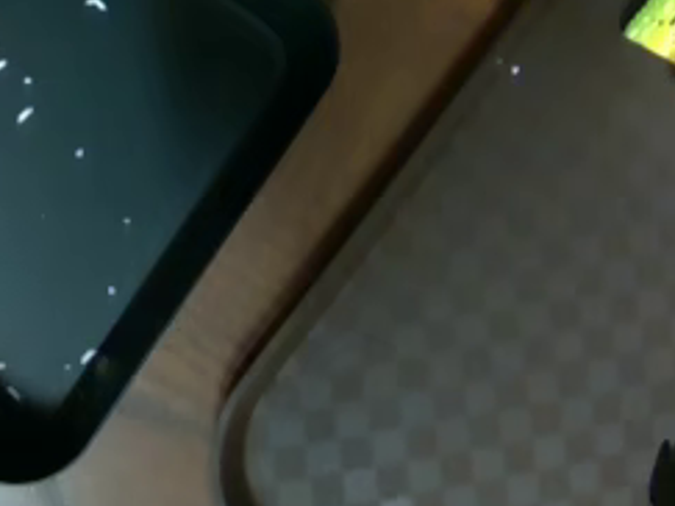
[INFO] Euclidean distance the surface at (518,201) to the surface at (143,112): 14 centimeters
[INFO] d(the surface at (404,457), the surface at (329,449)): 3 centimeters
[INFO] the surface at (143,112) camera range: 31 centimeters
[INFO] est. distance the surface at (626,376) to the surface at (243,296): 15 centimeters
[INFO] the surface at (243,296) depth value: 33 centimeters
[INFO] the surface at (329,449) z-depth: 34 centimeters
[INFO] estimated depth of the surface at (404,457): 34 centimeters
